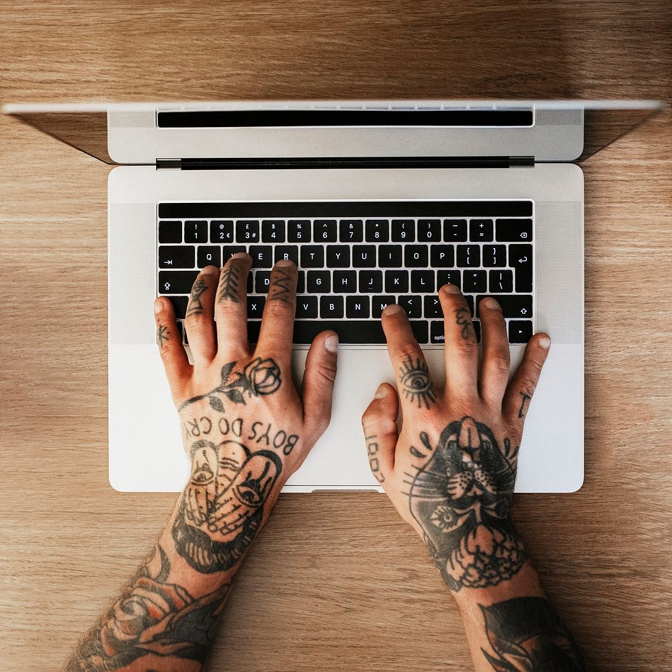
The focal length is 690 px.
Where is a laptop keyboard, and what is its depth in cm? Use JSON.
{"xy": [359, 259], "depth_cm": 50.8}
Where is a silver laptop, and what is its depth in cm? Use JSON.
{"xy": [347, 250], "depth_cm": 50.8}
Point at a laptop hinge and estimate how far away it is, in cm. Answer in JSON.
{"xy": [353, 162], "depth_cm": 50.4}
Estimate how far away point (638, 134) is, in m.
0.524
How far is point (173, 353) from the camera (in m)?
0.513
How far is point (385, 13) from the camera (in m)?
0.512
